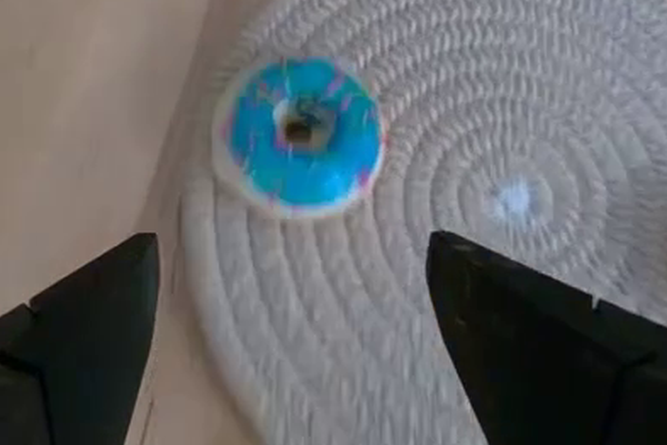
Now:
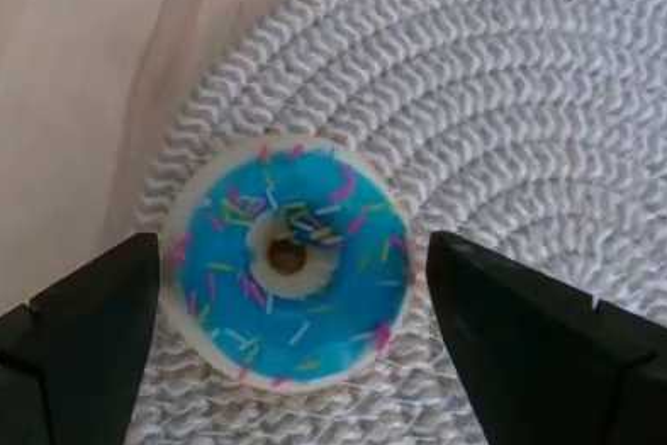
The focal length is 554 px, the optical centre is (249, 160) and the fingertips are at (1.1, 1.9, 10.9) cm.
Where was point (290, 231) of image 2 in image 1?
[301, 117]
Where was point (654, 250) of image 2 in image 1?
[566, 153]
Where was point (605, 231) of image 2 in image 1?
[534, 137]
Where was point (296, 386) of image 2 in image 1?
[307, 212]
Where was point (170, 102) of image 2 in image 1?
[235, 19]
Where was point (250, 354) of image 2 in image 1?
[277, 187]
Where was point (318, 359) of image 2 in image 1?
[323, 192]
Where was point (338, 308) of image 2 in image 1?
[335, 160]
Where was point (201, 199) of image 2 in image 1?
[242, 87]
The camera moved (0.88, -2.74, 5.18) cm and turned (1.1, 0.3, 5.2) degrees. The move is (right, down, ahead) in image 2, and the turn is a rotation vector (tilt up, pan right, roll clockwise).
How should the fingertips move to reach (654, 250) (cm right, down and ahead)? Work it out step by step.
Same point in image 1: (566, 153)
Lens distortion: small
Without the rotation = (566, 153) rotated by (-1.1, -0.3, -5.2) degrees = (561, 135)
Disparity in y = 135 - 250 = -115 px
Pixels from centre = 135 - 160 = -25 px
Depth = (focal length * move down - pixels from centre * move ahead) / disparity = (554 * (-2.74) - (-25) * 5.18) / (-115) = (-1517.96 - (-129.5)) / (-115) = -1388.46 / (-115) = 12.1 cm
Right of the camera ≈ 9.0 cm
Down from the camera ≈ 2.0 cm
Offset = (right, down, depth) - fingertips = (9.0, 2.0, 12.1) - (1.1, 1.9, 10.9) = (7.9, 0.1, 1.2) cm
Between the fingers? no
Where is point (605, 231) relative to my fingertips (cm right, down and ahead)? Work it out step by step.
Same point in image 1: (534, 137)
Lens distortion: small
Without the rotation = (534, 137) rotated by (-1.1, -0.3, -5.2) degrees = (527, 122)
Disparity in y = 122 - 231 = -109 px
Pixels from centre = 122 - 160 = -38 px
Depth = (focal length * move down - pixels from centre * move ahead) / disparity = (554 * (-2.74) - (-38) * 5.18) / (-109) = (-1517.96 - (-196.84)) / (-109) = -1321.12 / (-109) = 12.1 cm
Right of the camera = (x - centre x) * depth / focal length = (605 - 249) * 12.1 / 554 = 7.8 cm
Down from the camera = (y - centre y) * depth / focal length = (231 - 160) * 12.1 / 554 = 1.6 cm
Offset = (right, down, depth) - fingertips = (7.8, 1.6, 12.1) - (1.1, 1.9, 10.9) = (6.7, -0.3, 1.2) cm
Between the fingers? no
